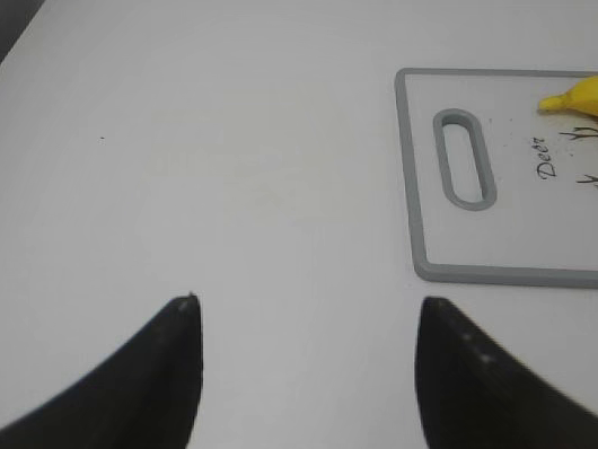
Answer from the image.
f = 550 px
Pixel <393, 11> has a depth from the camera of 58.9 cm.
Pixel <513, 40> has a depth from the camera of 55.3 cm.
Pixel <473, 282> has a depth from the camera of 38.5 cm.
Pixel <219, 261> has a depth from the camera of 39.6 cm.
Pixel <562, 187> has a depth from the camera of 43.0 cm.
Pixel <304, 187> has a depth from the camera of 43.7 cm.
